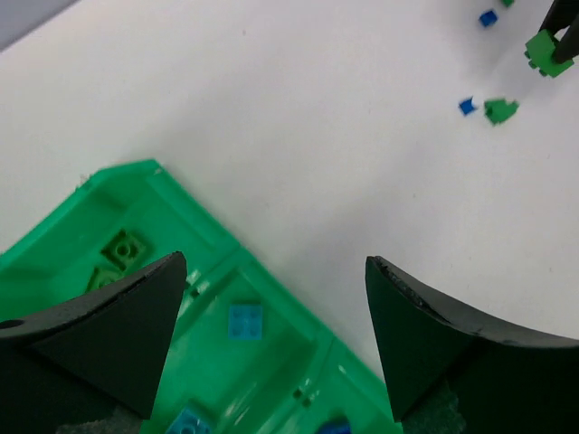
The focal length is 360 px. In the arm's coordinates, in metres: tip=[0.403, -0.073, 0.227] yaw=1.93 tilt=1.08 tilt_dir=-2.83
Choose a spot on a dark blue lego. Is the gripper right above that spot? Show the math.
Dark blue lego: at (246, 316)
Where the gripper would land: (263, 277)
Error right in the image ≈ -0.015 m
Error up in the image ≈ -0.037 m
Image right, in the arm's axes = (cos(yaw), sin(yaw)) = (cos(1.93), sin(1.93)) = (-0.352, 0.936)
Image up, in the arm's axes = (-sin(yaw), cos(yaw)) = (-0.936, -0.352)
Move = error right × image right + error up × image up = -0.015 × (-0.352, 0.936) + (-0.037) × (-0.936, -0.352) = (0.040, -0.001) m
Goal = tip + move = (0.403, -0.073) + (0.040, -0.001) = (0.443, -0.074) m
Distance to move = √(0.040² + (-0.001)²) = 0.040 m
Lined up (within 0.02 m)? 0.040 ≥ 0.02, so no
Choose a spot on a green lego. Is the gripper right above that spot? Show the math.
Green lego: at (541, 45)
Where the gripper would land: (263, 277)
Error right in the image ≈ 0.249 m
Error up in the image ≈ 0.213 m
Image right, in the arm's axes = (cos(yaw), sin(yaw)) = (cos(1.93), sin(1.93)) = (-0.352, 0.936)
Image up, in the arm's axes = (-sin(yaw), cos(yaw)) = (-0.936, -0.352)
Move = error right × image right + error up × image up = 0.249 × (-0.352, 0.936) + 0.213 × (-0.936, -0.352) = (-0.287, 0.158) m
Goal = tip + move = (0.403, -0.073) + (-0.287, 0.158) = (0.116, 0.085) m
Distance to move = √((-0.287)² + 0.158²) = 0.328 m
Lined up (within 0.02 m)? 0.328 ≥ 0.02, so no
